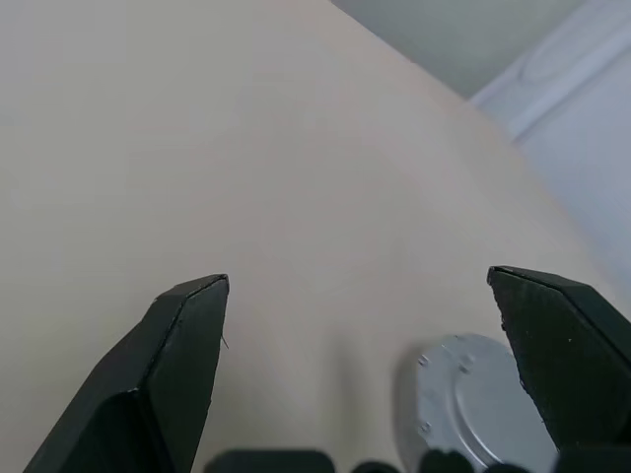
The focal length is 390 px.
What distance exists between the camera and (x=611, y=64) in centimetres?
87.9

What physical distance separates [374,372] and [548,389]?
129mm

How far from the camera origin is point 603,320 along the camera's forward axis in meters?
0.066

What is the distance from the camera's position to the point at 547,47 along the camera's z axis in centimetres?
97.2

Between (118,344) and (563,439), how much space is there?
0.083 m

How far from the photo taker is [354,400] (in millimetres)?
181

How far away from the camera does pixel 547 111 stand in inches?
37.59

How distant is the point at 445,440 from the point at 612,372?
133 millimetres

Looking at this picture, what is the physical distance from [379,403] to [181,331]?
5.79 inches

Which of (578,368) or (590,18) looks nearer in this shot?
(578,368)

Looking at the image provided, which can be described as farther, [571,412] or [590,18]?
[590,18]

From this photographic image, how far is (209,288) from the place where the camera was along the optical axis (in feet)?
0.292

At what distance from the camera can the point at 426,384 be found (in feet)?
0.621

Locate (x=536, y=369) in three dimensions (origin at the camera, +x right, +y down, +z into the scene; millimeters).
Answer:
(47, 28, 82)

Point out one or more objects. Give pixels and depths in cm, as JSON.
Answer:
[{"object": "housing", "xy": [473, 404], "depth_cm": 18.8}]

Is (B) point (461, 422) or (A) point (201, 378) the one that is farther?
(B) point (461, 422)

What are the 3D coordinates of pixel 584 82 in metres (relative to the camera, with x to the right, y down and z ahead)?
(0.632, -0.369, 0.908)

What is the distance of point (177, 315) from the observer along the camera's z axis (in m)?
0.071
